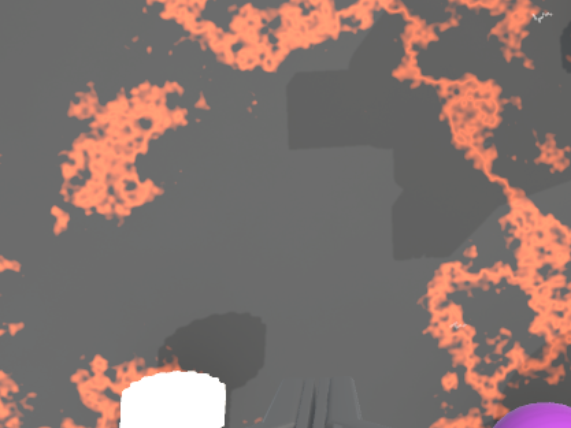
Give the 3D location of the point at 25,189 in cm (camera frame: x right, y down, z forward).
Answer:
(-7.7, -0.8, 19.5)

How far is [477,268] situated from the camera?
190 millimetres

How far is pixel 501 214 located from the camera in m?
0.187

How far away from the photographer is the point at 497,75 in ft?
0.592

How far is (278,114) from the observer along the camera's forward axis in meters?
0.187

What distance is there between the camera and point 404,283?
0.192 meters

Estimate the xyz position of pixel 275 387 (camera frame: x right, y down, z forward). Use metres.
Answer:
(-0.002, 0.054, 0.200)

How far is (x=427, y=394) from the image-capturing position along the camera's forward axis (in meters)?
0.197

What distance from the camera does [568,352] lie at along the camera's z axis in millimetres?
192

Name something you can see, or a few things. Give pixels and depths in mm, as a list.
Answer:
- bolt (171, 410): 175 mm

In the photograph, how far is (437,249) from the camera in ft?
0.623
